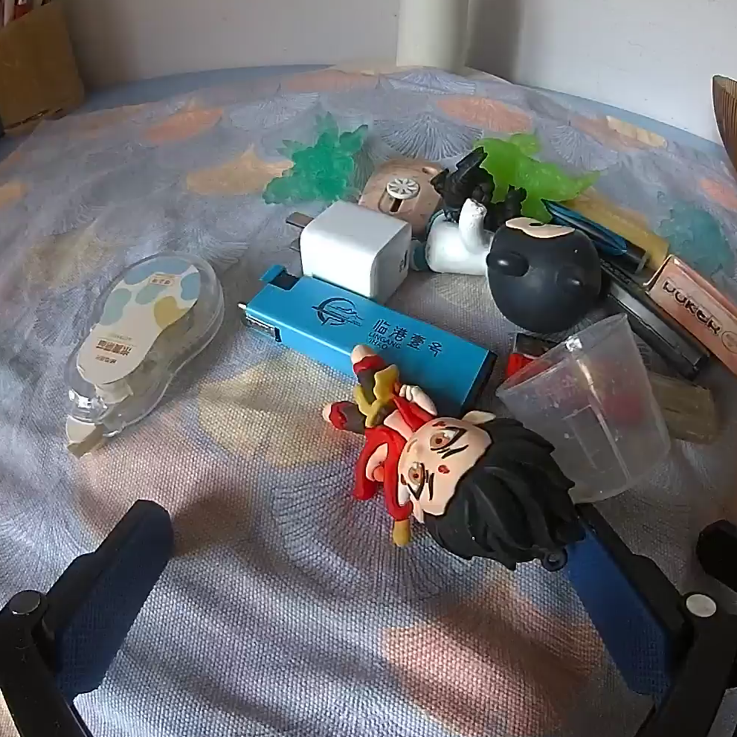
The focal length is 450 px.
1. After the white charger and the correction tape trade places, the white charger ends up on which side of where it started in the image, right or left?
A: left B: right
A
2. If the arms must not cross, with one working from the image's left and the other from its right, which object goes to the left arm, the correction tape or the red-robed figurine?
A: the red-robed figurine B: the correction tape
B
3. Tap the blue lighter on its left side, camera view. Does the blue lighter end up farther or closer, relative to the black round toy?
A: farther B: closer
B
4. Which appears later when sweeping across the photo from left to right, the blue lighter or the black round toy?
A: the blue lighter B: the black round toy
B
5. If y coordinates were measured upward from the bottom edge of the photo, which of the red-robed figurine or the correction tape would have the larger y?
A: the red-robed figurine B: the correction tape
B
